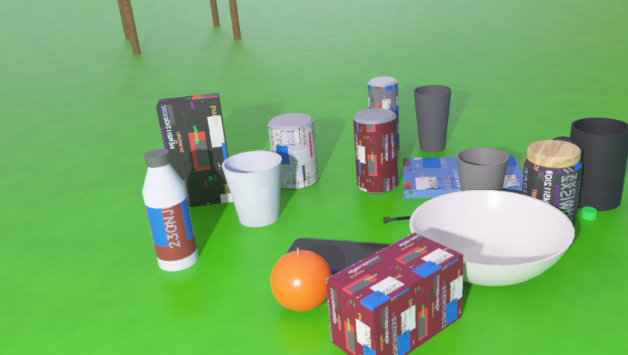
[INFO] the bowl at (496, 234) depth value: 0.748 meters
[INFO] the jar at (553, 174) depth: 0.723 meters
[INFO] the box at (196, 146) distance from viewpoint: 0.883 meters
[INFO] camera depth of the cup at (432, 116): 1.012 meters
